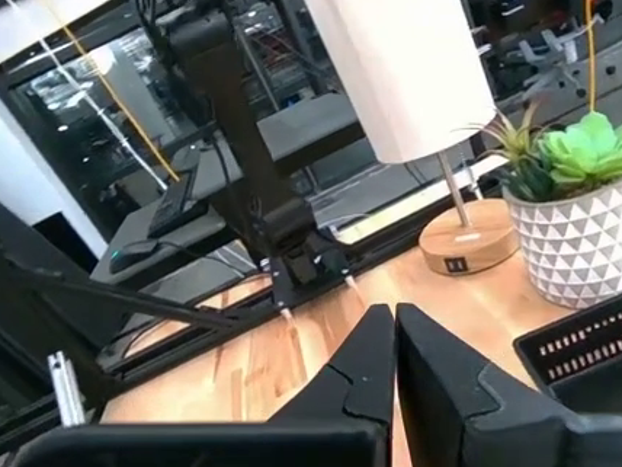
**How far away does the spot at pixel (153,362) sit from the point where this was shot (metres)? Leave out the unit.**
0.749

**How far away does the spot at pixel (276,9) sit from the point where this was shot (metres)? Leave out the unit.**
1.415

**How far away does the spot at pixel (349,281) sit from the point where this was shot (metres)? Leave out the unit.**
0.715

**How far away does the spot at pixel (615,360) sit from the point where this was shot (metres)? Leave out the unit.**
0.379

